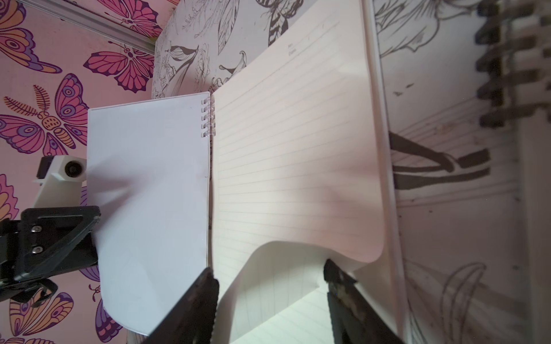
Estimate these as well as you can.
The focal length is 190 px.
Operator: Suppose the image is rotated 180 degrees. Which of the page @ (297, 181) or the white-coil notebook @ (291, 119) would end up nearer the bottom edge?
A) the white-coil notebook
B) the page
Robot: A)
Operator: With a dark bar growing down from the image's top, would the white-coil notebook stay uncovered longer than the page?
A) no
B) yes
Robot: A)
